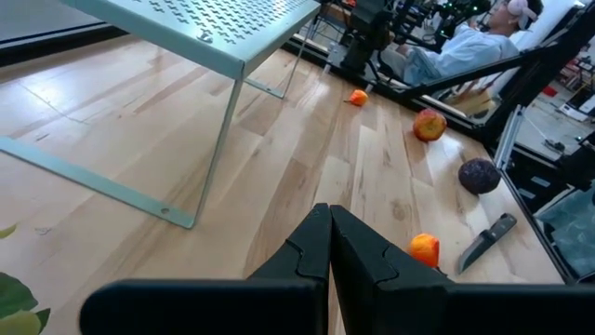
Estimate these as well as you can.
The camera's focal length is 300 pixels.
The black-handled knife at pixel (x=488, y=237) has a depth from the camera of 40 centimetres.
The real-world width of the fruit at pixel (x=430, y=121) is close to 6 centimetres.
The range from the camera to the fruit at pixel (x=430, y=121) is 58 centimetres.
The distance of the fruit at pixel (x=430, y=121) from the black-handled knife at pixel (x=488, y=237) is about 26 centimetres.
